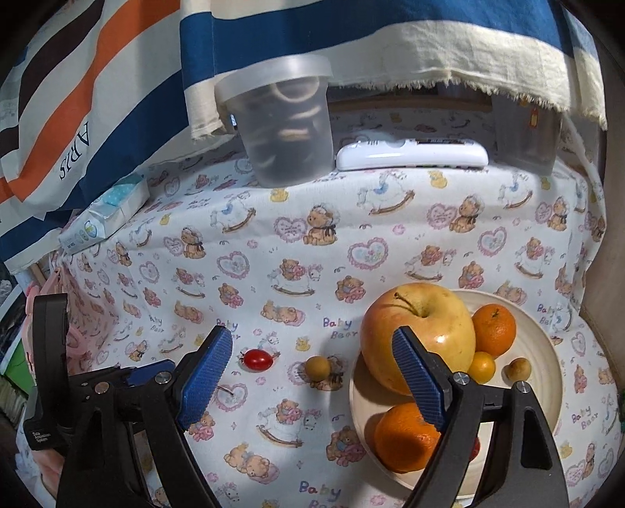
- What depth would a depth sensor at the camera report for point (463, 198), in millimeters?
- 168 mm
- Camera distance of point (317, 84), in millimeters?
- 151 mm
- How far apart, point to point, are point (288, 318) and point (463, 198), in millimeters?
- 212 mm
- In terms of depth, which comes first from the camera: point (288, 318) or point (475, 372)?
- point (475, 372)
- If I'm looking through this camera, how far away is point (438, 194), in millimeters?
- 171 mm
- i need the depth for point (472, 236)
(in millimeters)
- 190 mm
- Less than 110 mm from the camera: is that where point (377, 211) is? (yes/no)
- no
